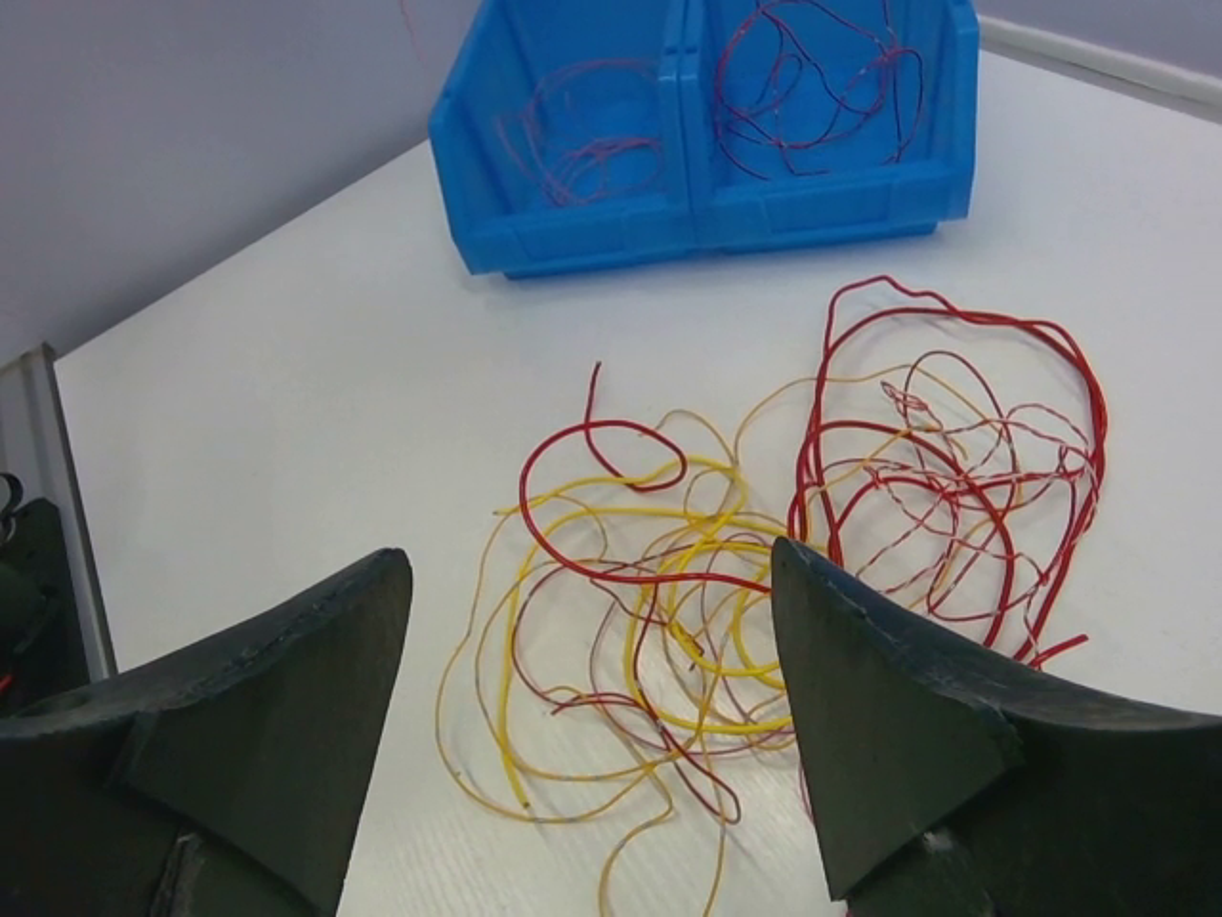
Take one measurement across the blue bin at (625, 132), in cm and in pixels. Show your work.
Physical span ≈ 30.4 cm
Edges: (432, 138), (974, 138)
Span in the image = 974 − 432 = 542 px
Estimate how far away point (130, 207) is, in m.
0.59
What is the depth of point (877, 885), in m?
0.09
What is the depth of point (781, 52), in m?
0.57
